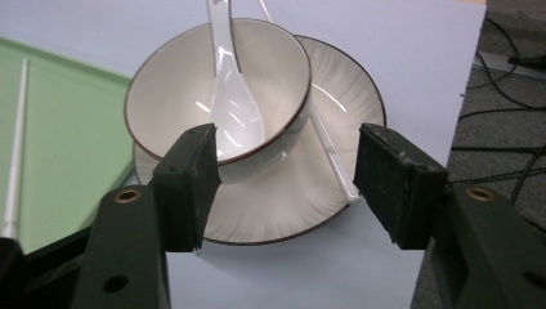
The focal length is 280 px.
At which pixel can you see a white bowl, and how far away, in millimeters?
(171, 97), 195 millimeters

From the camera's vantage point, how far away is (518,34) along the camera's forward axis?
3.938ft

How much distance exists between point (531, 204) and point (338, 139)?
0.98m

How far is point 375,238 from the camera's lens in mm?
179

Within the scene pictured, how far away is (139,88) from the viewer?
0.18 m

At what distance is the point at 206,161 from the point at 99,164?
0.601 ft

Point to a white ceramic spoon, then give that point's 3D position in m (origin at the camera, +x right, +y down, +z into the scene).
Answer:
[232,102], at (-0.028, -0.036, 0.196)

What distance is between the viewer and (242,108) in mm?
195

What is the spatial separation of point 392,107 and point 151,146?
184 mm

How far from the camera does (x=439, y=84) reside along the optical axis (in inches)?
9.23

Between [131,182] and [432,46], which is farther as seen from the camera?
[432,46]

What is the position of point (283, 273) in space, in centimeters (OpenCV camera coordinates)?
(0.7, 7.4, 17.3)

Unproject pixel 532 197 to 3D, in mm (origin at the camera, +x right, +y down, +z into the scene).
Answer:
(796, 133, 852)

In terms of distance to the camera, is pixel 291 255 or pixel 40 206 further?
pixel 40 206

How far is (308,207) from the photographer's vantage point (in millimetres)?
183

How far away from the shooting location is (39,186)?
230mm

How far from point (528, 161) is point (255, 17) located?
41.85 inches

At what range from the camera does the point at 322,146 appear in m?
0.20

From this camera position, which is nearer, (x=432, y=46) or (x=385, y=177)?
(x=385, y=177)
